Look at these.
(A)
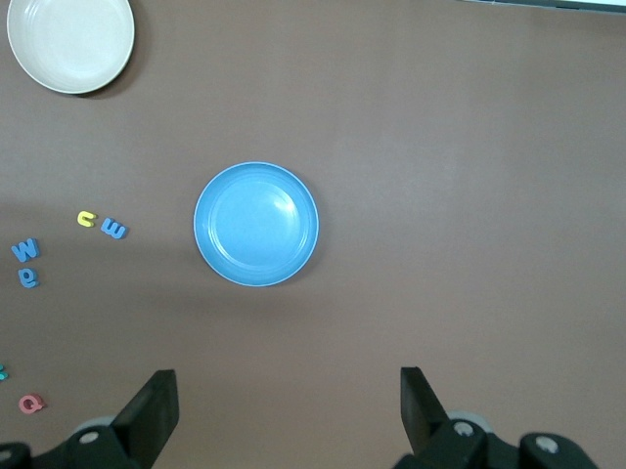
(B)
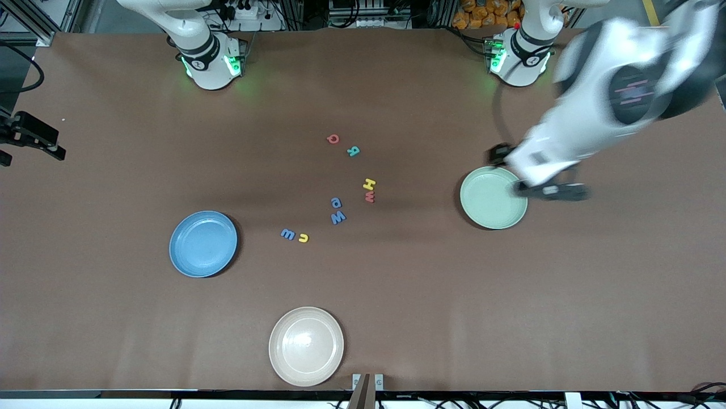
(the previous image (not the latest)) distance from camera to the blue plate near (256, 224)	0.618 m.
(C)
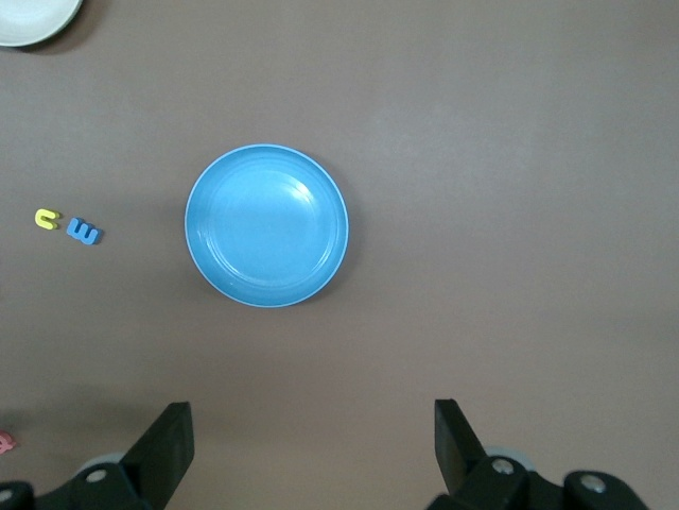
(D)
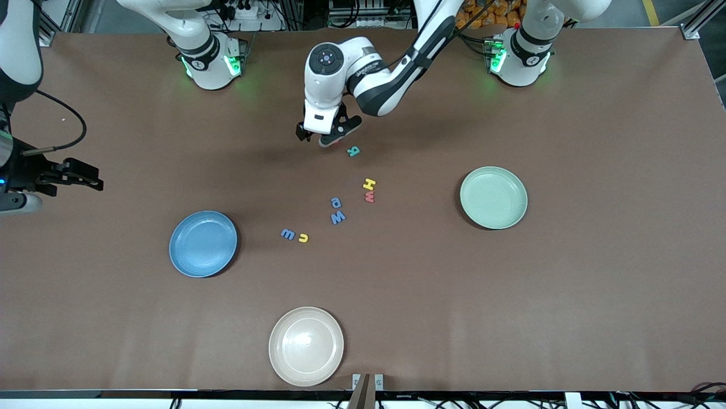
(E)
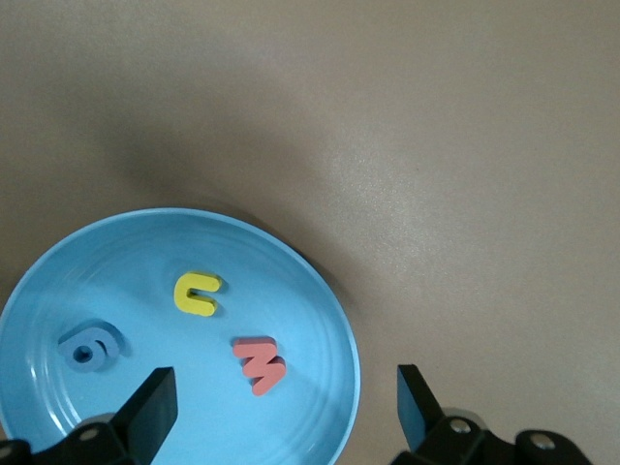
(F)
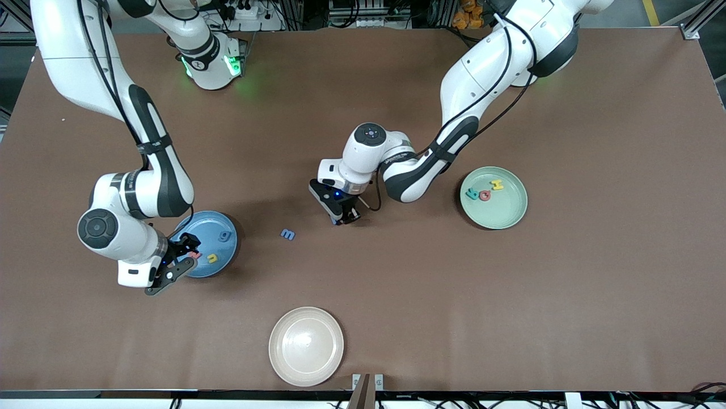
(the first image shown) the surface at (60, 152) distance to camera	0.620 m.
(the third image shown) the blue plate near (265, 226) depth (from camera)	0.513 m.
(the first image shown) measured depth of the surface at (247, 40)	0.605 m.
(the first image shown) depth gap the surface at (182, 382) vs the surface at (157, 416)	0.513 m.
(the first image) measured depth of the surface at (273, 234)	0.618 m.
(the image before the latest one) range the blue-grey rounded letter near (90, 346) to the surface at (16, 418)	0.053 m.
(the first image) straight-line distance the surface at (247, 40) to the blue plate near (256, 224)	0.296 m.
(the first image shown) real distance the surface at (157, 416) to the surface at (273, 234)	0.492 m.
